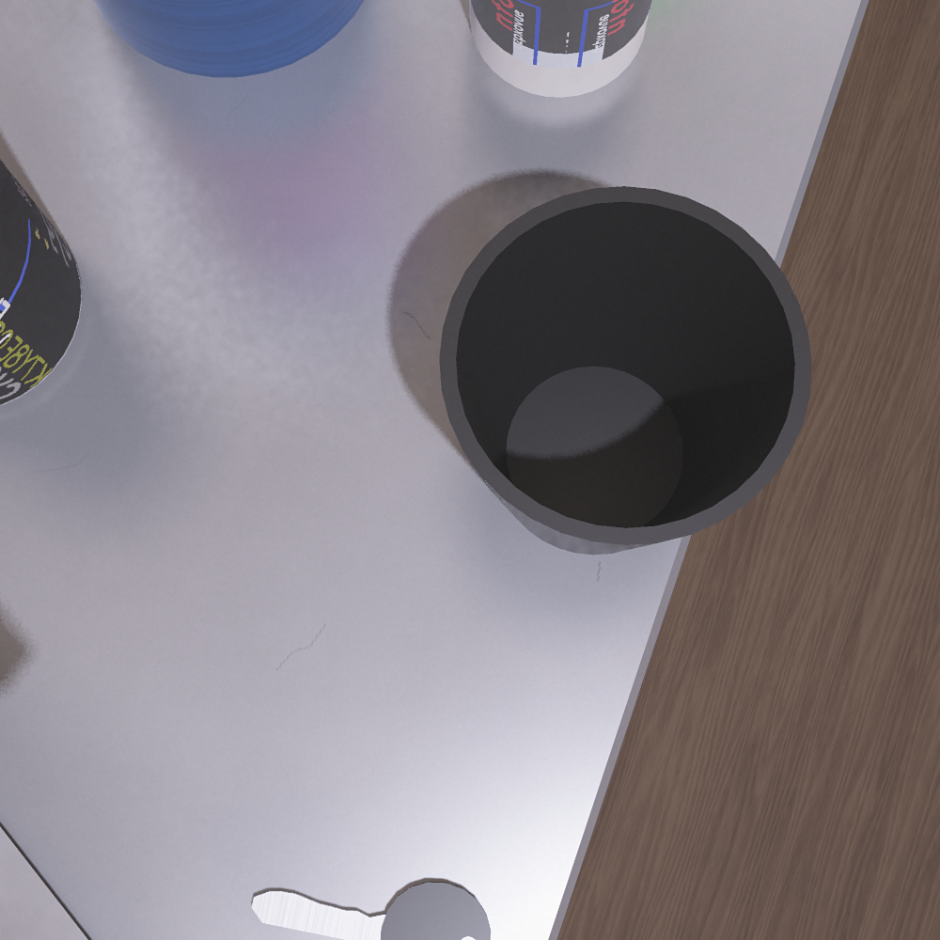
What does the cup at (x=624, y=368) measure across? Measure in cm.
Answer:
6.6
